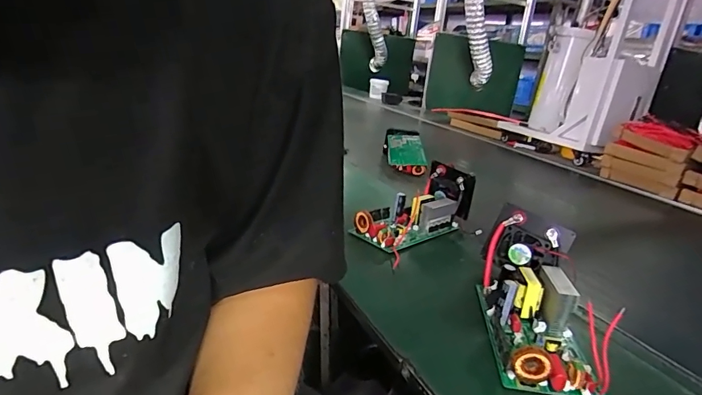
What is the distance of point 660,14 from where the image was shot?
5.047 ft

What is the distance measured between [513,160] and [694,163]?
689 millimetres

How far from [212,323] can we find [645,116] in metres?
1.546

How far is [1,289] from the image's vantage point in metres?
0.151

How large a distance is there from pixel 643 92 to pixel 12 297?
183.2 cm

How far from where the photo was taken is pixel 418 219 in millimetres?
719

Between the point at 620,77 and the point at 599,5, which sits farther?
the point at 599,5

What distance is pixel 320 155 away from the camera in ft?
0.936

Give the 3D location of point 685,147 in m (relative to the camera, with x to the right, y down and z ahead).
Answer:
(0.909, -0.136, 1.126)

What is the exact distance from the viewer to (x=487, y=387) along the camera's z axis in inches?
15.03

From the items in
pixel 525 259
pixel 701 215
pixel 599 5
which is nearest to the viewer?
pixel 525 259

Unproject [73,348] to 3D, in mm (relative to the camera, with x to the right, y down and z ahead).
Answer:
(-113, 62, 174)

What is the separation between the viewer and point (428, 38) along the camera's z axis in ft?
8.967

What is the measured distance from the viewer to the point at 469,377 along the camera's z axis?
38.8 centimetres

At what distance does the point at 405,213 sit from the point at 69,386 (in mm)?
603

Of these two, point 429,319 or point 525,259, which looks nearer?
point 429,319

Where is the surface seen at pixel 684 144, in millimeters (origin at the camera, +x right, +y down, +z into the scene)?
(910, -143, 1133)

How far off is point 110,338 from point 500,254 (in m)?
0.507

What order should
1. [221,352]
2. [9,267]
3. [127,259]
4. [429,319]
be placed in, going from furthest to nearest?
1. [429,319]
2. [221,352]
3. [127,259]
4. [9,267]

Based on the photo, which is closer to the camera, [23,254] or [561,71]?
[23,254]

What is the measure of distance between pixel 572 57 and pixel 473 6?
118.5cm

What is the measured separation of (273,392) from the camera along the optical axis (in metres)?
0.249

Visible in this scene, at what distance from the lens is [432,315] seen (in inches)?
19.54
